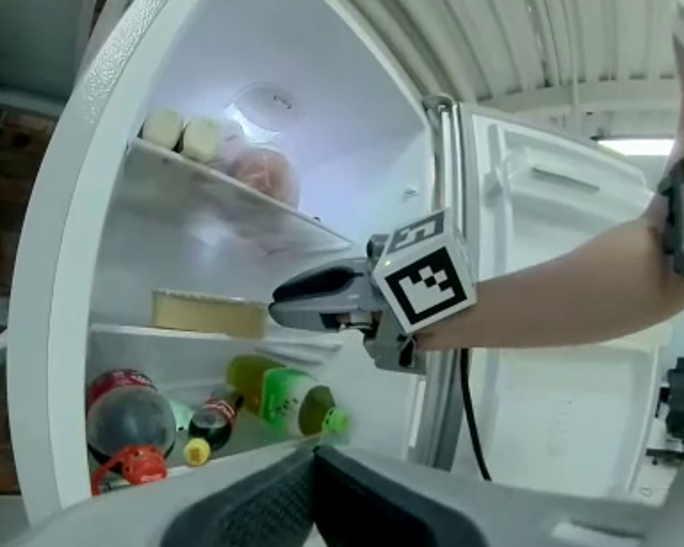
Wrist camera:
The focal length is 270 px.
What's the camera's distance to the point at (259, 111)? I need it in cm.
roughly 46.1cm

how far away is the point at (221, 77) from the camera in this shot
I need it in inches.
roughly 15.1in

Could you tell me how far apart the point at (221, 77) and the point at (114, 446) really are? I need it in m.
roughly 0.538m

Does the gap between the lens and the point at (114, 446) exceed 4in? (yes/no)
yes

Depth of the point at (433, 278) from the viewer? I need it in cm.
roughly 20.3cm

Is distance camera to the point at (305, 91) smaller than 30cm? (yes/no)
no

